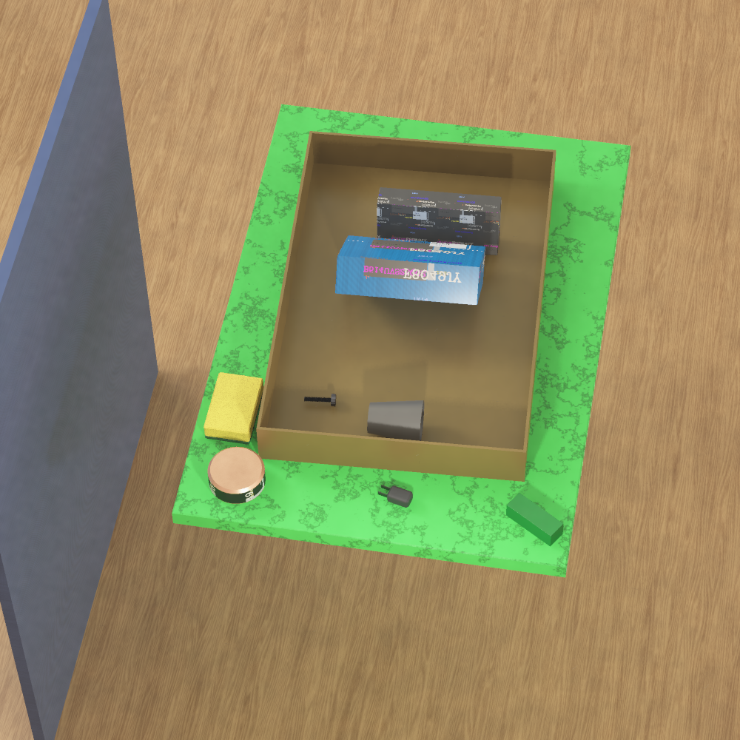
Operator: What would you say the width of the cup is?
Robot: approximately 0.2 feet
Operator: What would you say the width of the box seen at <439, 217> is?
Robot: approximately 0.3 feet
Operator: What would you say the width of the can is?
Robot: approximately 0.3 feet
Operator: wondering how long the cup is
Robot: approximately 0.3 feet
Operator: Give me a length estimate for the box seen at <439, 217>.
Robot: approximately 0.6 feet
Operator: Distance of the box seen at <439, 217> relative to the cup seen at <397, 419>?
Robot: approximately 1.3 feet
